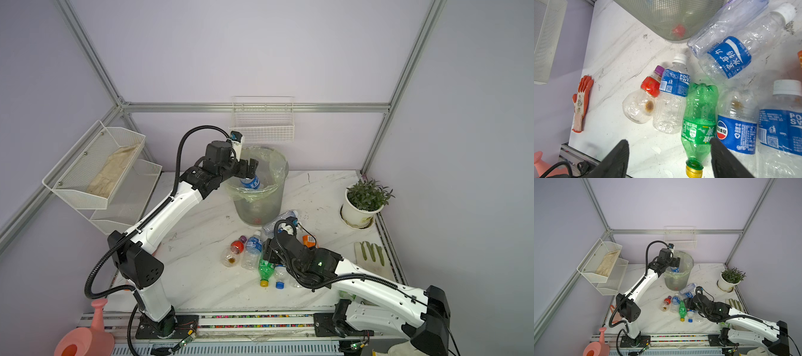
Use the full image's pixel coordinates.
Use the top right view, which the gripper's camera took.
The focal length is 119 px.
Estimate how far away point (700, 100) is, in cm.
21.6
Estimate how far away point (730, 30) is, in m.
0.229
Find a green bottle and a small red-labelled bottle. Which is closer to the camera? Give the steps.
Green bottle: pixel (699, 121), depth: about 20.6 cm
Small red-labelled bottle: pixel (648, 87), depth: about 28.8 cm
Compare the depths: 20.6 < 28.8
Answer: green bottle
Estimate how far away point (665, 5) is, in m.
0.199
